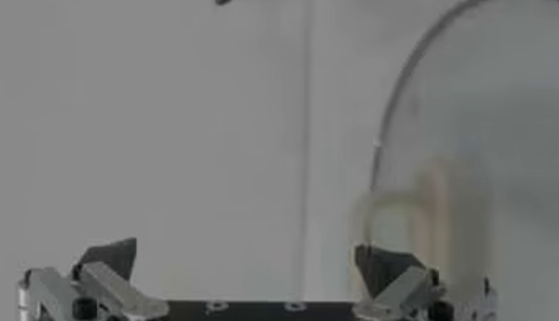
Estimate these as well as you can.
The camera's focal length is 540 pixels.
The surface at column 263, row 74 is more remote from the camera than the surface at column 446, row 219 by 30.6 centimetres.
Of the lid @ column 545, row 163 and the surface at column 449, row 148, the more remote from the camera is the surface at column 449, row 148.
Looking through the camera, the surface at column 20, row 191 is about 56.8 centimetres away.
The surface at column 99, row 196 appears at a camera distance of 58.6 centimetres.
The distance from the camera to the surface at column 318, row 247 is 56.9 centimetres.
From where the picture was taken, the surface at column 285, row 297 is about 63.0 centimetres away.
